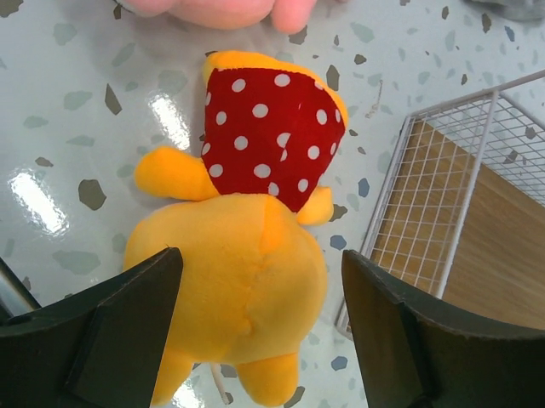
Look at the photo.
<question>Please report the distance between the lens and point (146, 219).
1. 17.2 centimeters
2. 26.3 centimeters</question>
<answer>1.</answer>
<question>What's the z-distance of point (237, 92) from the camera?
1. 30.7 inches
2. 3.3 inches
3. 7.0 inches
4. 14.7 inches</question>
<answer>3.</answer>
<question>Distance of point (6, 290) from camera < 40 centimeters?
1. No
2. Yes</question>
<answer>2.</answer>
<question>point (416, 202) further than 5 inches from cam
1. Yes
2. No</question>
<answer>1.</answer>
